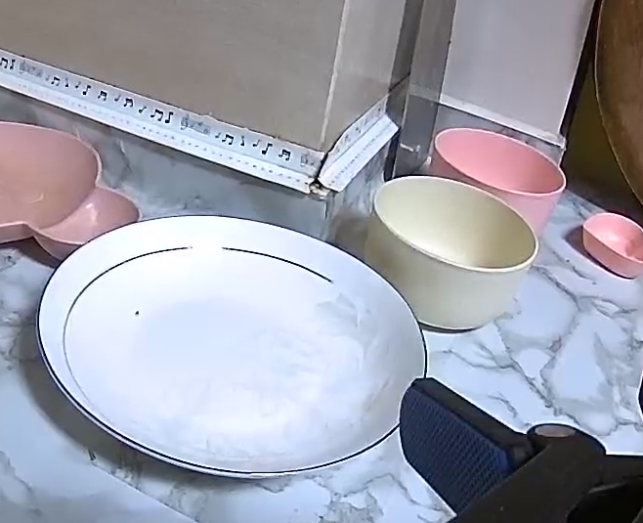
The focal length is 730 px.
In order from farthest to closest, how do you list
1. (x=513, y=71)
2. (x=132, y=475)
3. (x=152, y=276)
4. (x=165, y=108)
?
(x=513, y=71) > (x=165, y=108) > (x=152, y=276) > (x=132, y=475)

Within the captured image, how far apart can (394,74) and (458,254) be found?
0.161 m

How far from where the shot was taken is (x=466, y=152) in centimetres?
61.4

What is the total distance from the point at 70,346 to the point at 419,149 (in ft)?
1.259

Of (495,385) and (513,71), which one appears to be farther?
(513,71)

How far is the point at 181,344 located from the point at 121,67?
22.1cm

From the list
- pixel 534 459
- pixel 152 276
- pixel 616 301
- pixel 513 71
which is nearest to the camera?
pixel 534 459

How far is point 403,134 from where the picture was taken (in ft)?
1.945

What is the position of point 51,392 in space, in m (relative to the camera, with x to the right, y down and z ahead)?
(-0.135, 0.069, 0.351)

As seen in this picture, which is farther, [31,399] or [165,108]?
[165,108]

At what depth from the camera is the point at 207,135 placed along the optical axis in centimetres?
49.6

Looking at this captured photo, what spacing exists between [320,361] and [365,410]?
0.145ft

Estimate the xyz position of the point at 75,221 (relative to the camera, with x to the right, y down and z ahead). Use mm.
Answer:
(-159, -25, 455)

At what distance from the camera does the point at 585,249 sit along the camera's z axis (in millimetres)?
602

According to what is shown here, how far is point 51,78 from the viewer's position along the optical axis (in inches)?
20.74

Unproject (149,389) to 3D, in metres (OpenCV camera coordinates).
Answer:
(-0.088, 0.067, 0.369)

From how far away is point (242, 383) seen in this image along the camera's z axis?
1.274ft

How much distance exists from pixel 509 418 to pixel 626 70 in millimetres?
341

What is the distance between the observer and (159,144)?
0.495 metres

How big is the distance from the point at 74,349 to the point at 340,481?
5.93 inches

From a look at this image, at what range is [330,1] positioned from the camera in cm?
42.2

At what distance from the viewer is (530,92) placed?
642 millimetres

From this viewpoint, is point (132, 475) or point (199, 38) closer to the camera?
point (132, 475)
